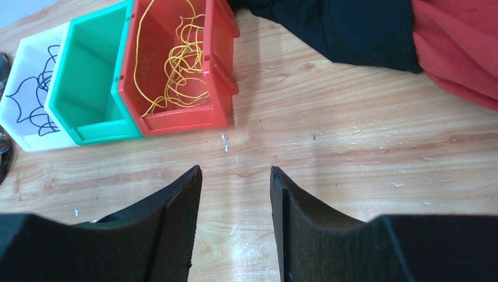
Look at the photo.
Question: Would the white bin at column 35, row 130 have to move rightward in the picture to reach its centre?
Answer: yes

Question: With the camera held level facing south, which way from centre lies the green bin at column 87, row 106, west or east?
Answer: east

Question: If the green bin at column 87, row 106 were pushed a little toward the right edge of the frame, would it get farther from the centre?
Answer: no

